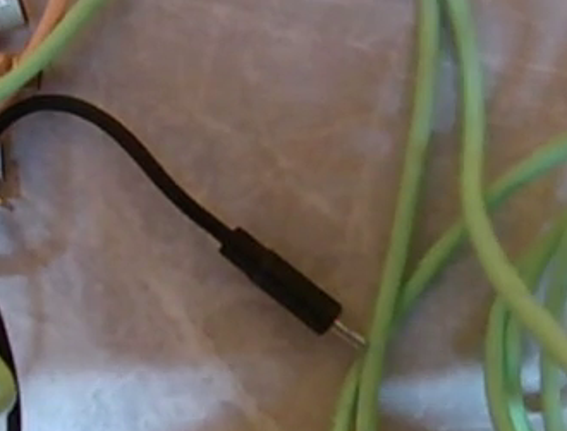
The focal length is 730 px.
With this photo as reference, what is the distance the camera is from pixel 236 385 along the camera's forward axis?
13.1 centimetres

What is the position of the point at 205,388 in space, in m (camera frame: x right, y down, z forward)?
(-0.015, 0.032, 0.132)

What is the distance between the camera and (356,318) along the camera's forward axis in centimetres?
12.9

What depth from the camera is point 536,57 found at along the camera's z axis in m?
0.124

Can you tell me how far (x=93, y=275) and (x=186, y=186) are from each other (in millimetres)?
24

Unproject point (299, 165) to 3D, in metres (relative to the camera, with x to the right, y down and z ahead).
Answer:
(0.003, -0.009, 0.128)

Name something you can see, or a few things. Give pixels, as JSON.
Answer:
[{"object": "black cable", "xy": [279, 282]}]

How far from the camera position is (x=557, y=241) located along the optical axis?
11.9 cm

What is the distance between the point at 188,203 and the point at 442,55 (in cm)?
5.2

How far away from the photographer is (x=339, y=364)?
13.0cm

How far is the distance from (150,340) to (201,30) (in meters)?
0.057

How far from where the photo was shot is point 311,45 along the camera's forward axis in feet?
0.413

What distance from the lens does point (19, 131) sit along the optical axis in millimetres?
130

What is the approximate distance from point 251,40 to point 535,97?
5.2 centimetres

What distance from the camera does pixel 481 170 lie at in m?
0.123
